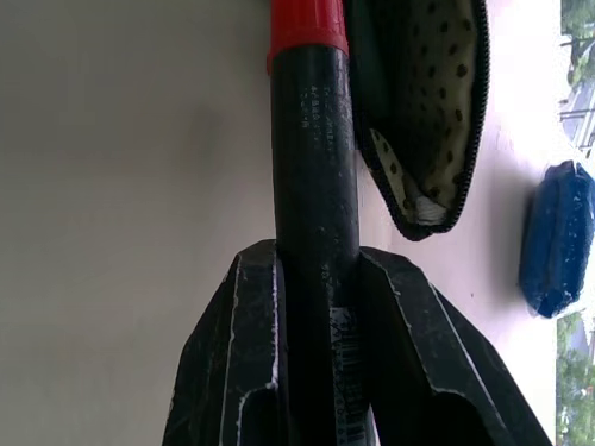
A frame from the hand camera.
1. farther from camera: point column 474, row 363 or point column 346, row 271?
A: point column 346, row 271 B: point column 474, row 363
A
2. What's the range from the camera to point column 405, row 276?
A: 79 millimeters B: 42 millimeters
A
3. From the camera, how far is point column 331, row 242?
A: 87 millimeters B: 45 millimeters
A
